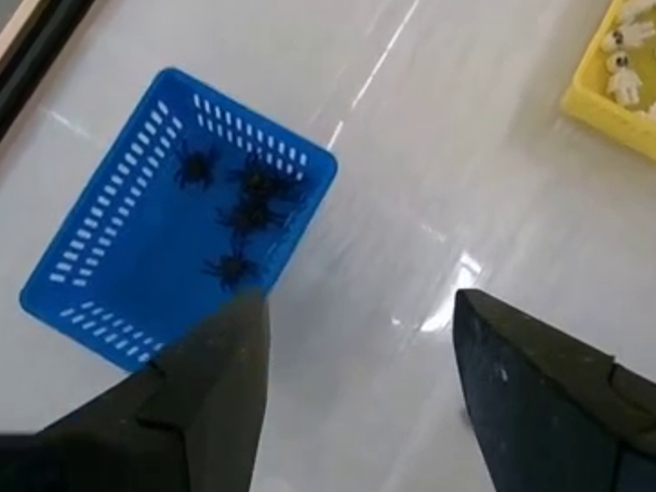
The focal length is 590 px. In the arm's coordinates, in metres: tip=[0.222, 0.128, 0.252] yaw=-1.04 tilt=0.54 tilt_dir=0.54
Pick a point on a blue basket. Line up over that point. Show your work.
Blue basket: pixel (178, 218)
Spot straight below the gripper: (331, 322)
Offset right in the picture ≈ -0.094 m
Offset up in the picture ≈ 0.065 m
Picture right, in the arm's axes = (cos(yaw), sin(yaw)) = (cos(-1.04), sin(-1.04)) = (0.506, -0.862)
Picture up, in the arm's axes = (-sin(yaw), cos(yaw)) = (0.862, 0.506)
Move = offset right * picture right + offset up * picture up = -0.094 * (0.506, -0.862) + 0.065 * (0.862, 0.506) = (0.008, 0.114) m
Target = tip + move = (0.222, 0.128) + (0.008, 0.114) = (0.230, 0.242) m
Length of the move = sqrt(0.008^2 + 0.114^2) = 0.114 m
Lined up to begin with (within 0.02 m)? 0.114 >= 0.02, so no
